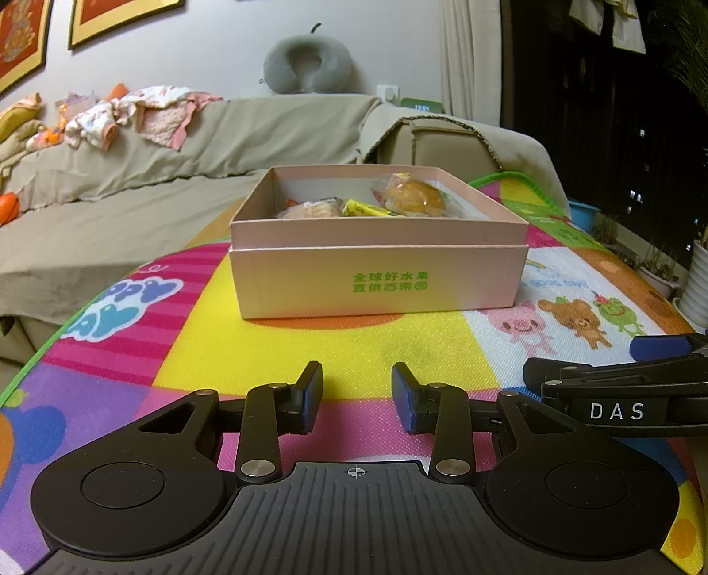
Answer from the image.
Prompt: the depth at the surface at x=393, y=187?
Response: Roughly 31 centimeters.

Prompt: Would the surface at x=309, y=121 be farther from the viewpoint than the surface at x=497, y=334?
Response: yep

Prompt: Estimate how far from the lens the surface at x=448, y=231 is.
Response: Depth: 20 centimeters.

Prompt: How distant is the surface at x=394, y=449 from the surface at x=448, y=231?
Response: approx 14 centimeters

Prompt: Now determine: the surface at x=429, y=361 or the surface at x=395, y=458, which is farther from the camera?
Response: the surface at x=429, y=361

Prompt: Find the depth of the surface at x=394, y=449.
Response: Close to 14 centimeters.

